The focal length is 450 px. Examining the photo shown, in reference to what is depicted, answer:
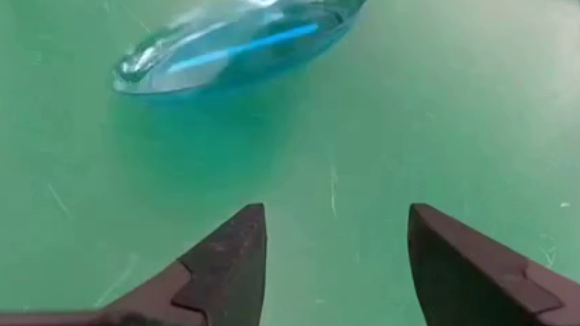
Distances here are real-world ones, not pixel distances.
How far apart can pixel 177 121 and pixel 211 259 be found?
0.21 metres

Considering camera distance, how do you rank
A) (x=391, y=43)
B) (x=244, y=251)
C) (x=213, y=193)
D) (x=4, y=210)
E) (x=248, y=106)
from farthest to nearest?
(x=391, y=43)
(x=248, y=106)
(x=213, y=193)
(x=4, y=210)
(x=244, y=251)

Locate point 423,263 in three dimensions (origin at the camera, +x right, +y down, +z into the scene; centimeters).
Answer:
(2.8, 2.2, 9.5)

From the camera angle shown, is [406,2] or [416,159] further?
[406,2]

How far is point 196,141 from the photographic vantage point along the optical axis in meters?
0.27

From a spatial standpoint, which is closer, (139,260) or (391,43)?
(139,260)

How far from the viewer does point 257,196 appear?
10.29 inches

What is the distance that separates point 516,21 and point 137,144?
1.363ft

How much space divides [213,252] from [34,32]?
0.890ft

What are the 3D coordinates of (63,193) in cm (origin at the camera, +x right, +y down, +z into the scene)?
(-11.6, 1.6, 23.0)

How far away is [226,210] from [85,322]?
0.22m

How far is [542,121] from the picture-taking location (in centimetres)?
38.5

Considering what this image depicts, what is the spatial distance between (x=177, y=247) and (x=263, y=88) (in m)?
0.13

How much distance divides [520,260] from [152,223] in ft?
0.64

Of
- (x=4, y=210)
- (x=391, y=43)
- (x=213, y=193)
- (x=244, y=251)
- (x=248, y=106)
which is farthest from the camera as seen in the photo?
(x=391, y=43)

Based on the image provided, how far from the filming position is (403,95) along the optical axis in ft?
1.15

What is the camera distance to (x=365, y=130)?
0.32 meters

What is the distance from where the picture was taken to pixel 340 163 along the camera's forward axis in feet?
0.96

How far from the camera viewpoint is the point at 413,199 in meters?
0.29

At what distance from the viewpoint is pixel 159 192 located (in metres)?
0.25

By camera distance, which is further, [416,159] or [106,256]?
[416,159]

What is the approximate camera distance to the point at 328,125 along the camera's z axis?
1.016ft

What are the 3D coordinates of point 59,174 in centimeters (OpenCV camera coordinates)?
(-12.1, 0.6, 23.5)
